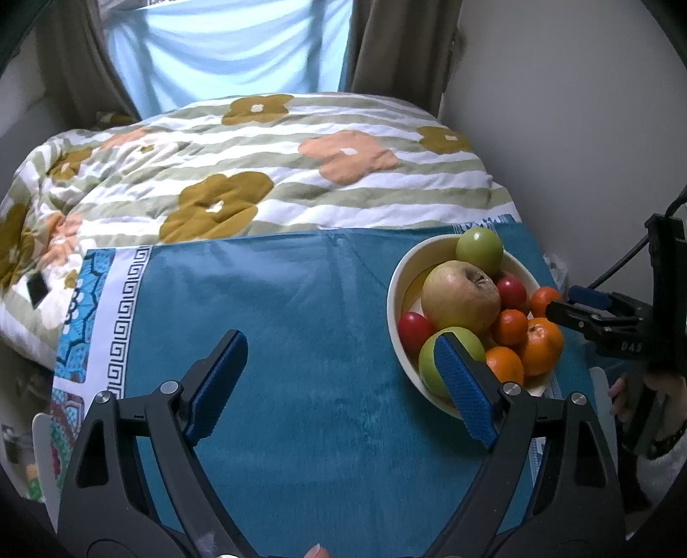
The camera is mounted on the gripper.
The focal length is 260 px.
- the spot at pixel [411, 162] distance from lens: 75.3 cm.
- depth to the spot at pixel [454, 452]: 17.3 cm.
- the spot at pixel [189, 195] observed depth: 59.1 cm.
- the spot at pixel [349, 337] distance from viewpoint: 23.4 cm.
